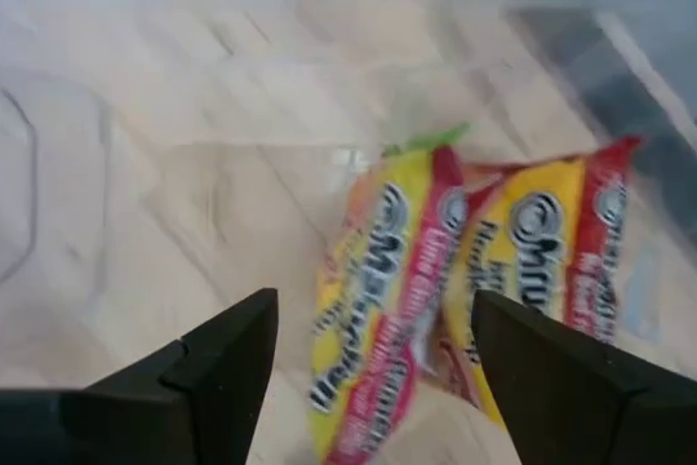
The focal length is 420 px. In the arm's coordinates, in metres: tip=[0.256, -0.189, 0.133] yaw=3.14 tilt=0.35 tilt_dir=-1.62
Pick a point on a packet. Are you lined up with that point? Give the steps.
Packet: pixel (538, 253)
Going straight down, the gripper lands at: (360, 278)
Gap right in the picture ≈ 0.071 m
Gap up in the picture ≈ 0.010 m
Picture right, in the arm's axes = (cos(yaw), sin(yaw)) = (cos(3.14), sin(3.14)) = (-1.000, 0.002)
Picture up, in the arm's axes = (-sin(yaw), cos(yaw)) = (-0.002, -1.000)
Move = gap right * picture right + gap up * picture up = 0.071 * (-1.000, 0.002) + 0.010 * (-0.002, -1.000) = (-0.071, -0.010) m
Target = tip + move = (0.256, -0.189) + (-0.071, -0.010) = (0.185, -0.199) m
Length of the move = sqrt((-0.071)^2 + (-0.010)^2) = 0.072 m
Lined up (within 0.02 m)? 0.072 >= 0.02, so no
